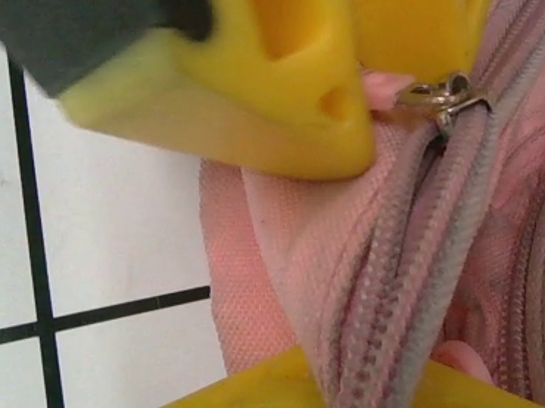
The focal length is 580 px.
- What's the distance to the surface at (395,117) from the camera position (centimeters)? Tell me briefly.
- The camera is separated from the surface at (395,117) by 7.4 cm.
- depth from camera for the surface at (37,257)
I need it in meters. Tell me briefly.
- The surface at (37,257) is at a depth of 0.171 m.
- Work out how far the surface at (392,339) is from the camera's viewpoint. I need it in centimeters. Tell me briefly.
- The surface at (392,339) sits 6.4 cm from the camera.
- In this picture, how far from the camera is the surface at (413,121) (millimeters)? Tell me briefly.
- The range from the camera to the surface at (413,121) is 74 mm.
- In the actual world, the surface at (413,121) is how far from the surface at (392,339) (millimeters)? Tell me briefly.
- The distance of the surface at (413,121) from the surface at (392,339) is about 28 mm.
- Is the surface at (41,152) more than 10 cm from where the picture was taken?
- Yes
